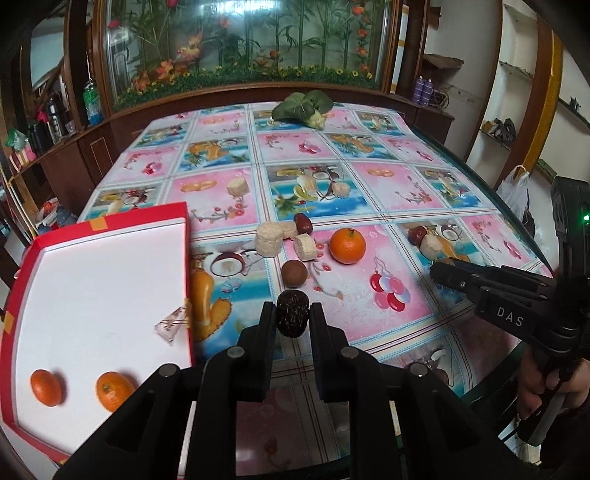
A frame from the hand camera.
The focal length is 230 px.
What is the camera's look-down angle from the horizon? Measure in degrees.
47°
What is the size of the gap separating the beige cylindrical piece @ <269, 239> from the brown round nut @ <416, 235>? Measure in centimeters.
14.8 cm
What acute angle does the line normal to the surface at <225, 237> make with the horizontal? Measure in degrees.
90°
